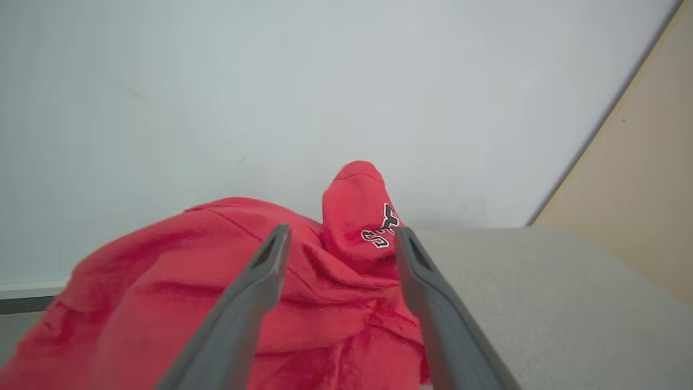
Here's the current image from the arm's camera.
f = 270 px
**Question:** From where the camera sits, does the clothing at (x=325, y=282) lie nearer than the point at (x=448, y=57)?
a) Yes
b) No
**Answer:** a

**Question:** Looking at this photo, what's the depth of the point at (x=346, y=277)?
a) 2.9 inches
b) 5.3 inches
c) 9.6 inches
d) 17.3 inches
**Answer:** b

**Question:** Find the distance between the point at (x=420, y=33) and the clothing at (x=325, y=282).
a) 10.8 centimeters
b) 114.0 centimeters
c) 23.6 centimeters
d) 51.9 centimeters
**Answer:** d

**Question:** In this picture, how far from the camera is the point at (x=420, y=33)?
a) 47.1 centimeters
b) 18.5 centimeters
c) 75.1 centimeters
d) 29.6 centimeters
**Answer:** a

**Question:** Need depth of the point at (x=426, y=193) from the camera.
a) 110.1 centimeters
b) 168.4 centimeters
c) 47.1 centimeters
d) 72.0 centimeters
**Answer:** d

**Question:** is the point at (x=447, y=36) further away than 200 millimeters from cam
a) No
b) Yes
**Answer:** b

